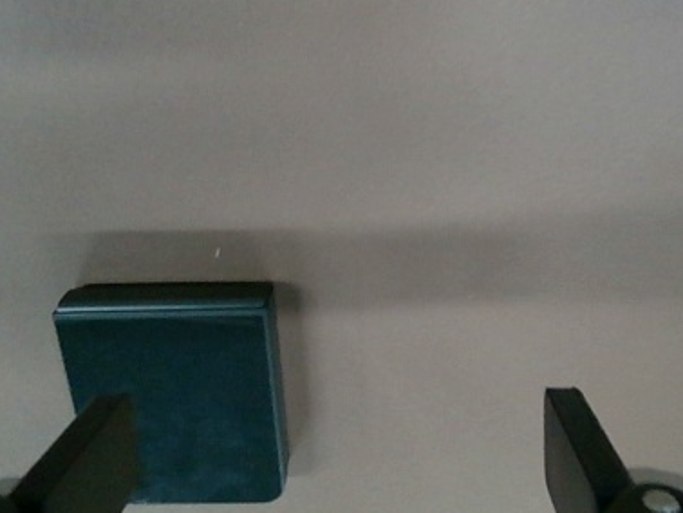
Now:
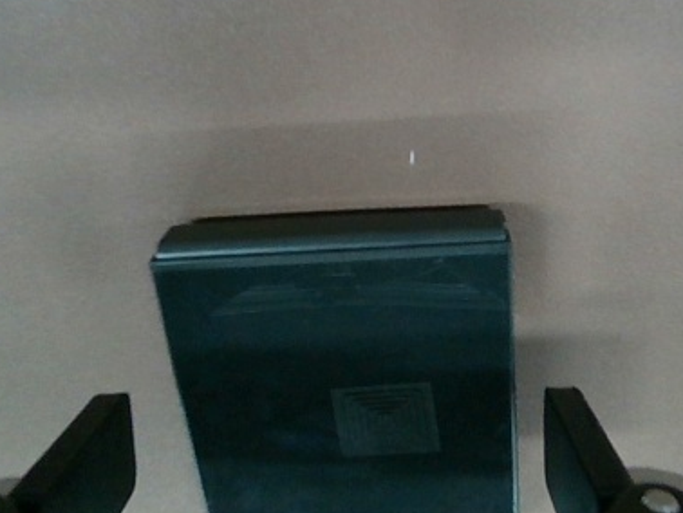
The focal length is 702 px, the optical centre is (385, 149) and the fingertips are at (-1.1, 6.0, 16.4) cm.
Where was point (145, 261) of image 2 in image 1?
[45, 314]
